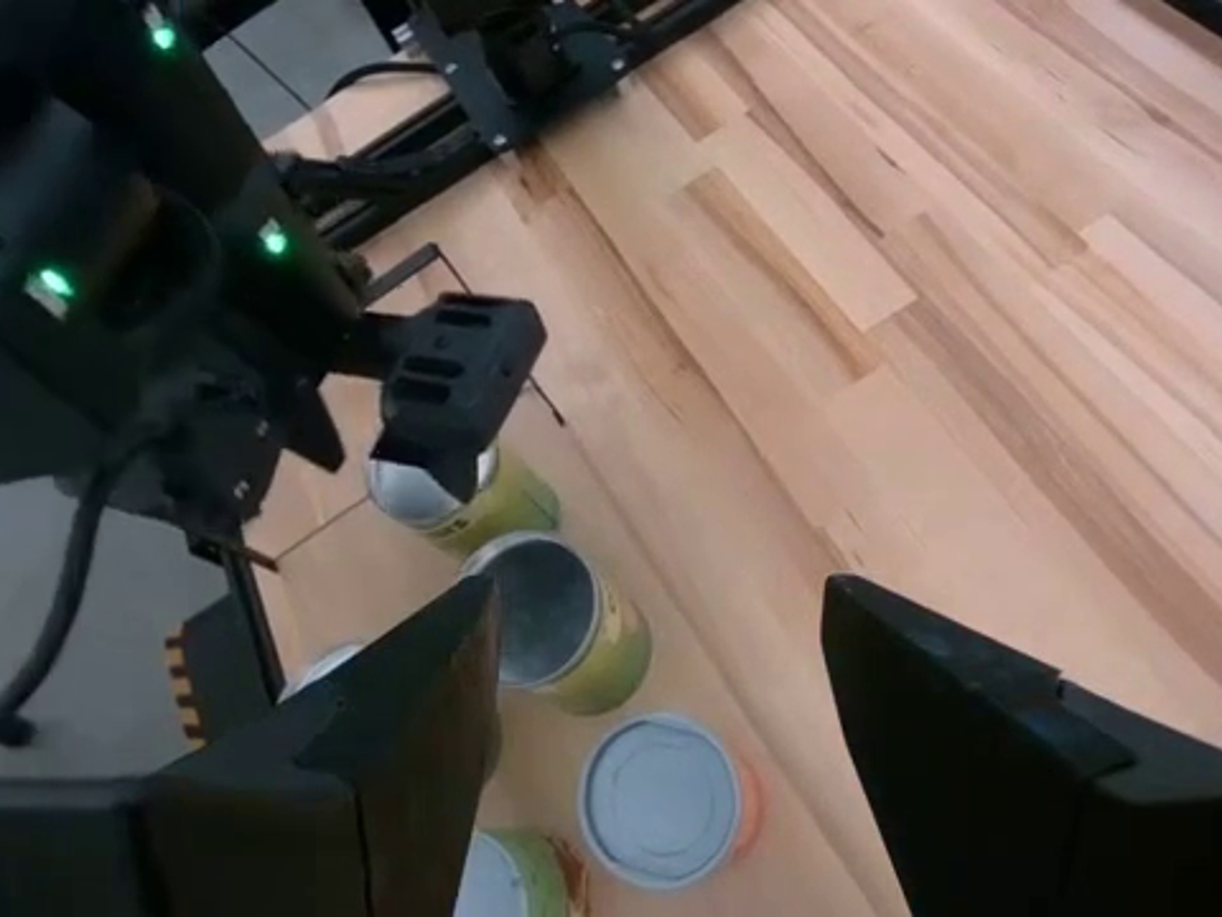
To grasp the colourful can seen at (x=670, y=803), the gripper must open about 7 cm.
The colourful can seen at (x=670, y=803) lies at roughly 32 cm from the camera.
